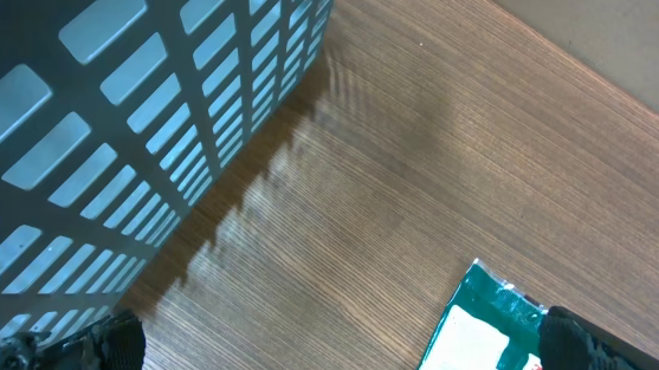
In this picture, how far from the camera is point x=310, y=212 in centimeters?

Approx. 34.3 centimetres.

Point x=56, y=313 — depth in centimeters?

Approx. 19.0 centimetres.

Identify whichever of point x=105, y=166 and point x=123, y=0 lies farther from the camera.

Point x=105, y=166.

